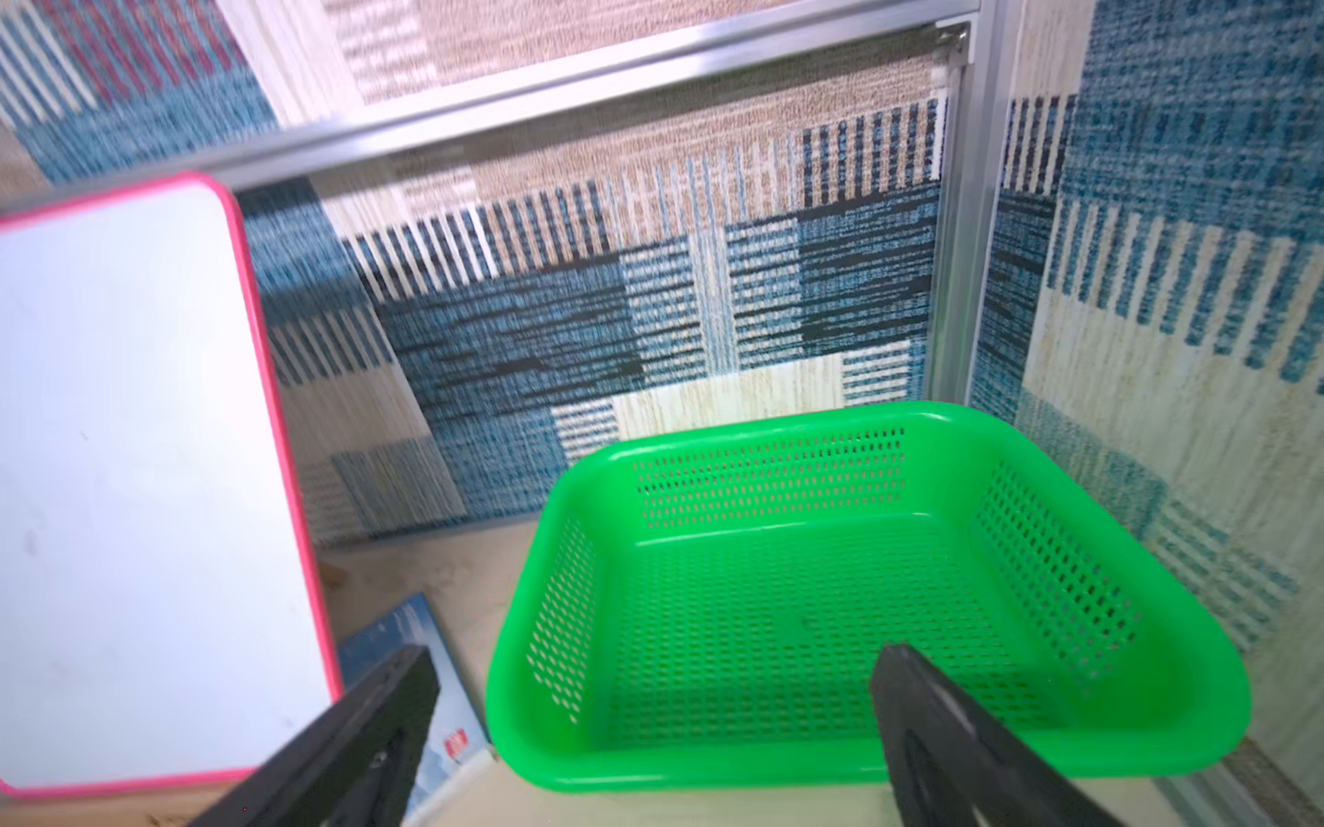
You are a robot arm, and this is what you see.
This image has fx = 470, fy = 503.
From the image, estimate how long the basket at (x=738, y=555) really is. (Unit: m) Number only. 0.38
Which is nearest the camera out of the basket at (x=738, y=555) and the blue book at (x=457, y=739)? blue book
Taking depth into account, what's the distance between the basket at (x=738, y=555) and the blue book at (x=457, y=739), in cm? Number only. 26
